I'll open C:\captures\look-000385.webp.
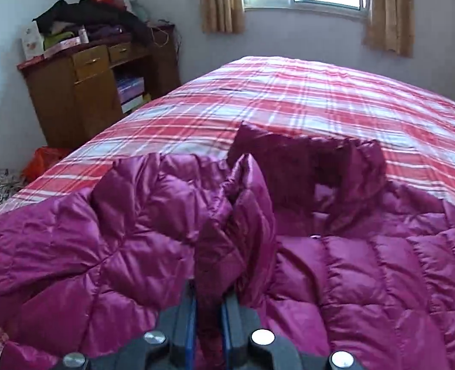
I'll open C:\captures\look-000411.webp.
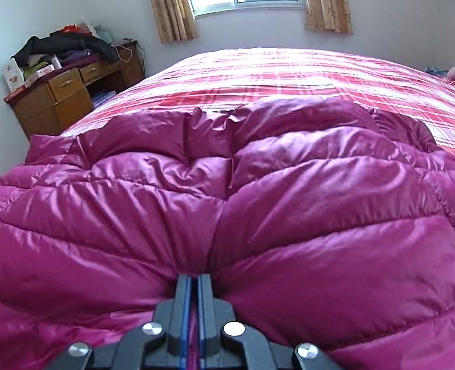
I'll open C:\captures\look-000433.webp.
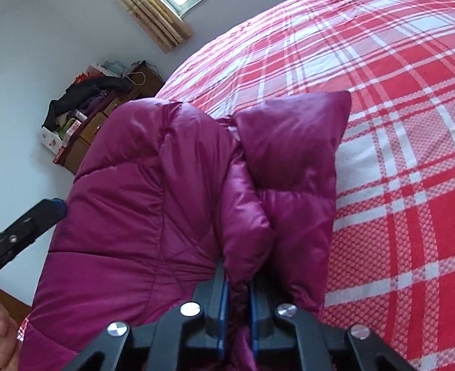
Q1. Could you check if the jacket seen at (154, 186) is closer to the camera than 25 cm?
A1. Yes

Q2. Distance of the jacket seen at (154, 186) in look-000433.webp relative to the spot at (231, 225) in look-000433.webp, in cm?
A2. 5.3

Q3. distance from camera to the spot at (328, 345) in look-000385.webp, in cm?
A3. 11.6

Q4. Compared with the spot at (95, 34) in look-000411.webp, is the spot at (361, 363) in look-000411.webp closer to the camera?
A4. Yes

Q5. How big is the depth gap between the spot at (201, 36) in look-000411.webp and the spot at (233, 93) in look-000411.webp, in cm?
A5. 140.0

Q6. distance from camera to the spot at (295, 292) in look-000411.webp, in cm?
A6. 8.8

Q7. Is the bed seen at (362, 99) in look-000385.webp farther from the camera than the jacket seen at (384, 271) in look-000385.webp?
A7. Yes

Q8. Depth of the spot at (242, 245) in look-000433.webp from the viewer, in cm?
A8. 9.6

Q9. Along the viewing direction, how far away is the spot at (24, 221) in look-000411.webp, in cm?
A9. 11.7

